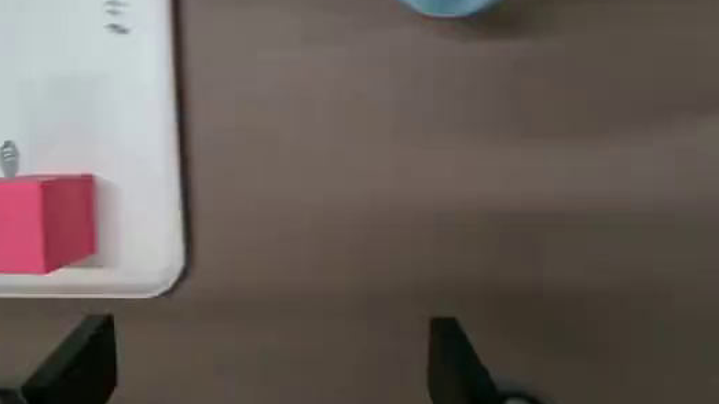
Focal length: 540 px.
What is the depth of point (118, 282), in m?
0.393
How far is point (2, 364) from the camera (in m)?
0.415
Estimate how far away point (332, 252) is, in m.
0.369
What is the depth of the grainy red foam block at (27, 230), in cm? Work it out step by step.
Real size ≈ 6.1 cm
Edges: (25, 176), (29, 272)
Size in the image = √((29 - 25)² + (272 - 176)²) = 96 px
Depth = focal length × real size / size in the image = 540 × 6.1 / 96 = 34.3 cm
